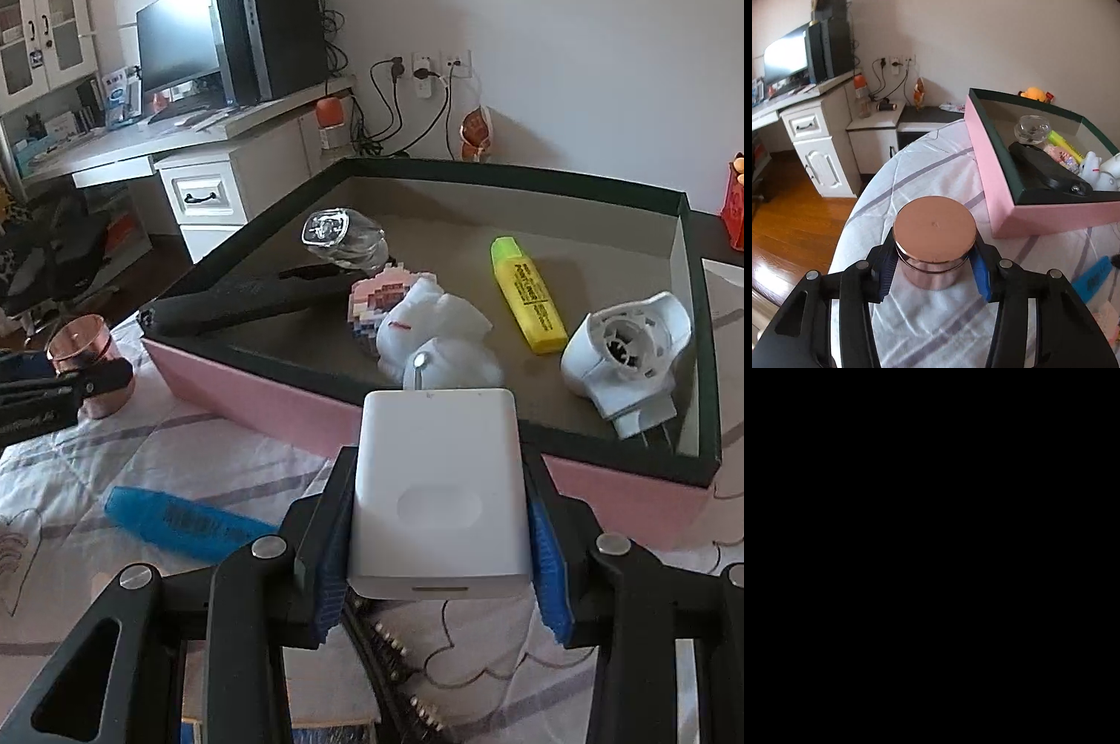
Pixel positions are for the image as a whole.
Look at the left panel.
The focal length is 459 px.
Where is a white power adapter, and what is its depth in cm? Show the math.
Position in the image: (440, 492)
Endpoints: (355, 495), (524, 492)
Size in the image = sqrt((524 - 355)**2 + (495 - 492)**2) = 169 px
True size ~ 3.6 cm
Depth = focal length * true size / size in the image = 459 * 3.6 / 169 = 9.8 cm
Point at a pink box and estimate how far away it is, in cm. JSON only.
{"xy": [629, 496], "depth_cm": 14.0}
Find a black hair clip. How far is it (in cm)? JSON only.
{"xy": [398, 677], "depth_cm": 12.3}
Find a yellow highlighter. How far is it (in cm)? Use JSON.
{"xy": [526, 295], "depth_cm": 25.9}
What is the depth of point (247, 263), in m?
0.280
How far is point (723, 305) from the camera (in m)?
0.263
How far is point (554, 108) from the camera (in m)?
1.052
